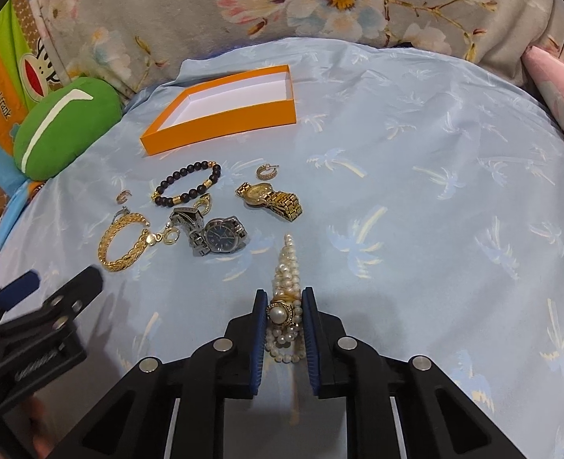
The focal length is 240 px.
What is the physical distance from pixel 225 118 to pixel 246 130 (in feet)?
0.10

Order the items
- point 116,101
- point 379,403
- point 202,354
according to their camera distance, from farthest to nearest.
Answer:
1. point 116,101
2. point 202,354
3. point 379,403

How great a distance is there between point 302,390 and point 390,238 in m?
0.10

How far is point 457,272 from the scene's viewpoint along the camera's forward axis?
118 mm

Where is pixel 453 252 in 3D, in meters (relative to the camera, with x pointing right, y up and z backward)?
(0.109, -0.014, -0.128)

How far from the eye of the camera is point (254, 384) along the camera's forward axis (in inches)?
2.40

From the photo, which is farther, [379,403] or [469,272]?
[469,272]

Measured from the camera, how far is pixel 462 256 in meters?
0.12

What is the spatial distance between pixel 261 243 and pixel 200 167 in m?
0.13

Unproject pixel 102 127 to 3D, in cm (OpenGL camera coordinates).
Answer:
(-45.5, 26.4, -45.8)

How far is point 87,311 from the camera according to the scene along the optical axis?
5.59 inches

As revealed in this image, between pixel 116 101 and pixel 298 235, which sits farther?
pixel 116 101

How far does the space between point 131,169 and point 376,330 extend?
0.33 metres

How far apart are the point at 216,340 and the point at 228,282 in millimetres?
70

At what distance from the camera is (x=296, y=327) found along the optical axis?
0.11 metres

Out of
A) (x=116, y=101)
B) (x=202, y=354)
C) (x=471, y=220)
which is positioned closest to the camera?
(x=202, y=354)

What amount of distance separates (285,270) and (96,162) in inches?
16.84

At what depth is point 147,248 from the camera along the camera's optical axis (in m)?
0.17

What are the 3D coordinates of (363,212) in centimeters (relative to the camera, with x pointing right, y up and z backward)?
(5.6, 1.2, -16.3)

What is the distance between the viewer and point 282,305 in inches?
4.39

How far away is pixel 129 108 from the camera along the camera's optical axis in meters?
0.54

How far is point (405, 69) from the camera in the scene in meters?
0.33

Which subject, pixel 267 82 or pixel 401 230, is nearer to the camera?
pixel 401 230
